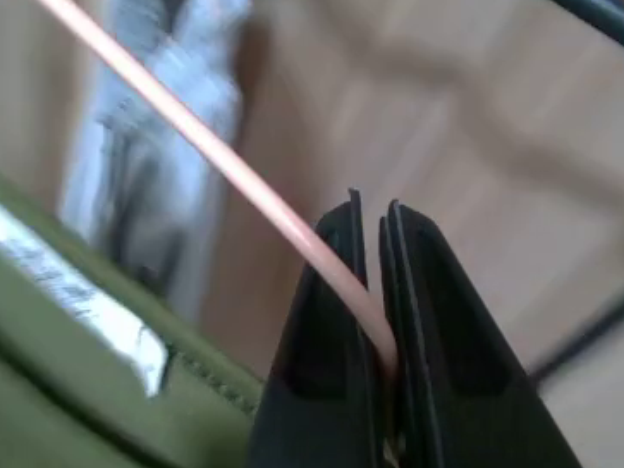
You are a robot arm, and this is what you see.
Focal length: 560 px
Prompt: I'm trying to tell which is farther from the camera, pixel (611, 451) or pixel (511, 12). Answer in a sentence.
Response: Between pixel (611, 451) and pixel (511, 12), the one lying at greater depth is pixel (611, 451).

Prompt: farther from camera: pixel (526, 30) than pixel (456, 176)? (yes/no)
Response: No.

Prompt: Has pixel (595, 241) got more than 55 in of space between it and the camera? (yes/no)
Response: No.

